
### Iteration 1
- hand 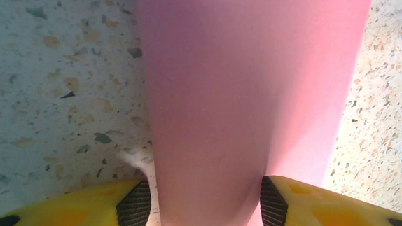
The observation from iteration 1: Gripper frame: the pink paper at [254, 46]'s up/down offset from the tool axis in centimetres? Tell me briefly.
Move 4.7 centimeters up.
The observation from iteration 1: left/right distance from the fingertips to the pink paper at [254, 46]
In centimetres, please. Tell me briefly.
1.5 centimeters to the right.

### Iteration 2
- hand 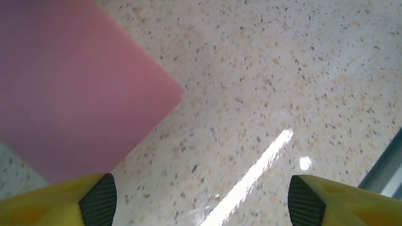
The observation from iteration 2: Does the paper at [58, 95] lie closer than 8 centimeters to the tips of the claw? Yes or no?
no
